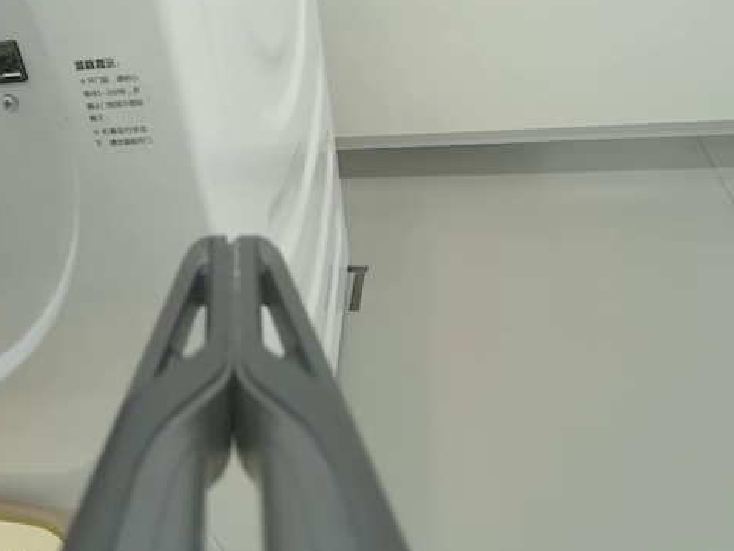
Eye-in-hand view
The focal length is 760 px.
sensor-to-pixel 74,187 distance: 32 centimeters
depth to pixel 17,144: 31 centimeters
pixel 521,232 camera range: 84 centimeters
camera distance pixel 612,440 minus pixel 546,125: -23 centimeters
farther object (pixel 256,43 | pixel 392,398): pixel 392,398
